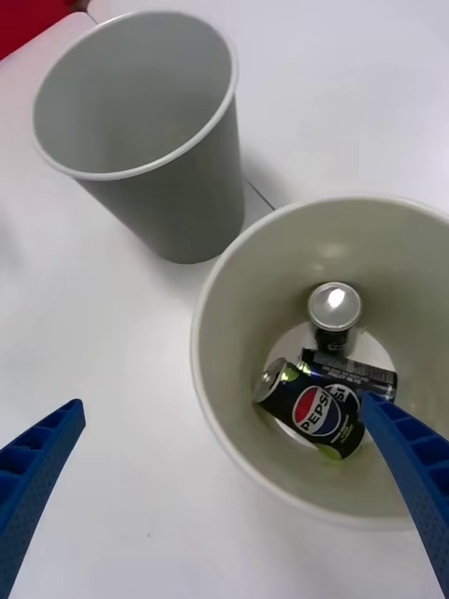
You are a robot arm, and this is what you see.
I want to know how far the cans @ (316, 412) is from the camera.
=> 0.355 m
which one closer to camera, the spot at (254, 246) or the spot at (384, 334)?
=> the spot at (254, 246)
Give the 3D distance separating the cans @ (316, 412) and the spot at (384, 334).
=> 0.131 m
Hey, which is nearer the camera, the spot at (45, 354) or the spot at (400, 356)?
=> the spot at (400, 356)
